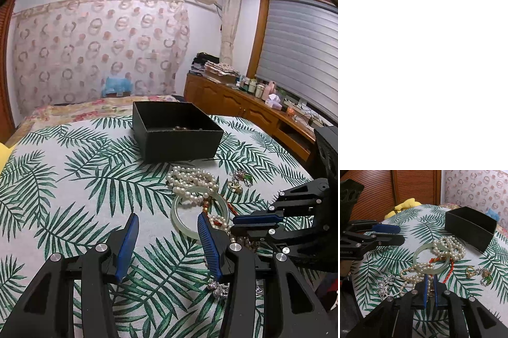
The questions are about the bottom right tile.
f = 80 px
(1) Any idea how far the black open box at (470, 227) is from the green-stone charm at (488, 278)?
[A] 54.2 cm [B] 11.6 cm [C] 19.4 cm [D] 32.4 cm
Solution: B
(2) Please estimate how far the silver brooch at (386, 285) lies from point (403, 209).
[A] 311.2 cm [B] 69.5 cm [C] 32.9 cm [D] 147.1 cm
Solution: B
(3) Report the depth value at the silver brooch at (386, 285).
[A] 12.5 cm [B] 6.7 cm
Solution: A
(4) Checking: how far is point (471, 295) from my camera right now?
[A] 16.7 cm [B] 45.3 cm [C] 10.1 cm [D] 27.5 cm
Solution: C
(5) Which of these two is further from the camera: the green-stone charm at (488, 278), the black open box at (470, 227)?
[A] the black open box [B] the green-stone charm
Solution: A
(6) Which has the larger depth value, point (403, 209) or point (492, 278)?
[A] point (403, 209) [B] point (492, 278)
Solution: A
